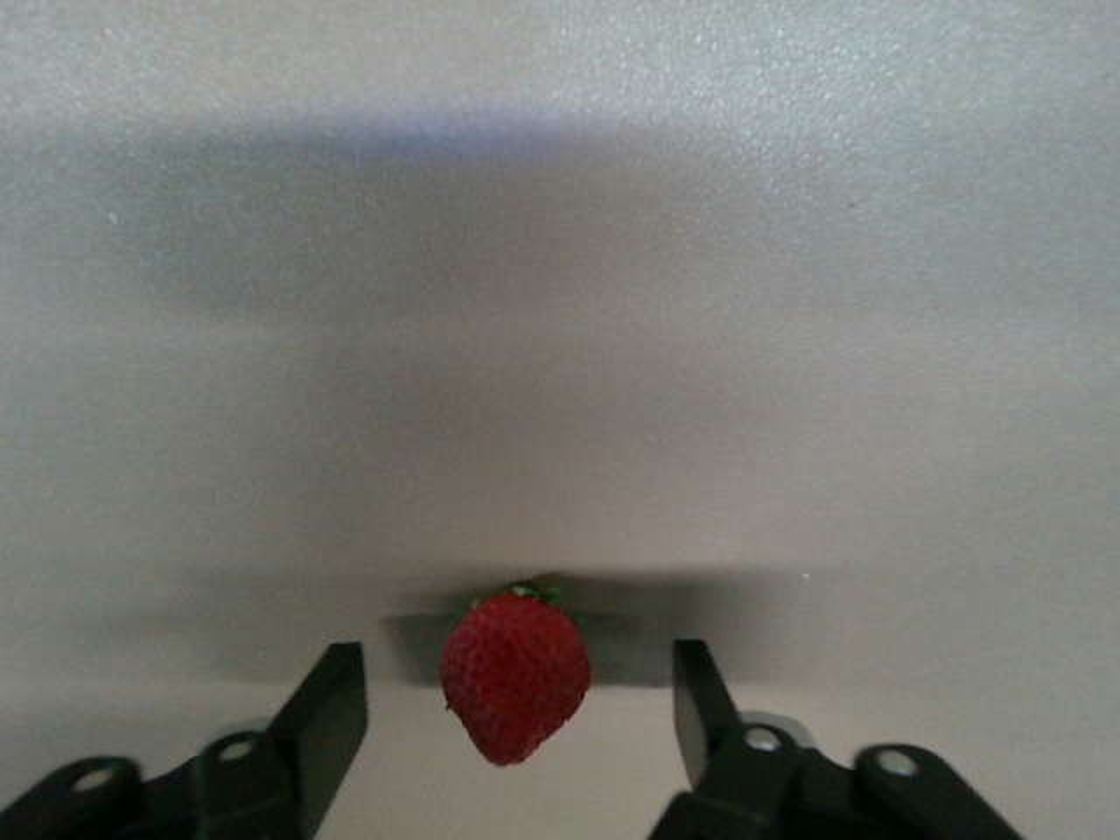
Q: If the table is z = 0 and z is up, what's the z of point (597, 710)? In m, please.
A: 0.000 m.
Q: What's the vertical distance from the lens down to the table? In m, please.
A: 0.124 m.
